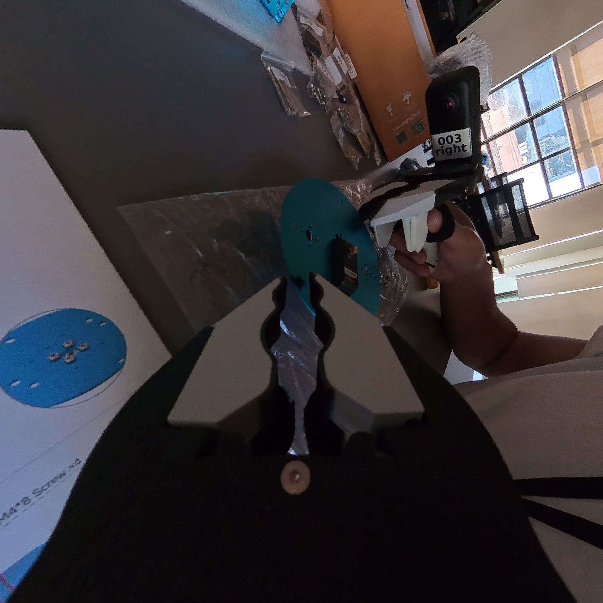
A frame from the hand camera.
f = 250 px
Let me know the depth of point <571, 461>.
It's 250 millimetres away.
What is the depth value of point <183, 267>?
Somewhere near 135 millimetres.
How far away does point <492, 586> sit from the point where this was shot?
Point <492, 586> sits about 38 millimetres away.
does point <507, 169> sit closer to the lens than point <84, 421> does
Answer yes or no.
no
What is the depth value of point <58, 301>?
Point <58, 301> sits about 97 millimetres away.
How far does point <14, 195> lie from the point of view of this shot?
Looks like 94 millimetres.
